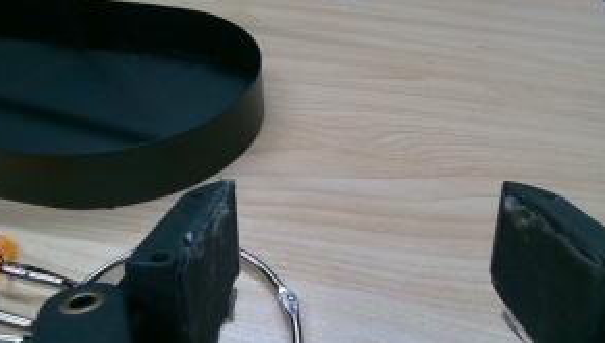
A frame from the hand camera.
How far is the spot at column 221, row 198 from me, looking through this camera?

9.3 cm

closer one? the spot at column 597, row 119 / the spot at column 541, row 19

the spot at column 597, row 119

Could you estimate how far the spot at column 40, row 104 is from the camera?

26.7 cm

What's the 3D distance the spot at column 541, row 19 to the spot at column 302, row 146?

27.1 cm

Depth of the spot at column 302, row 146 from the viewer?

23.7 cm

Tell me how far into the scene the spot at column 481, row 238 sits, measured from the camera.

18.7 cm

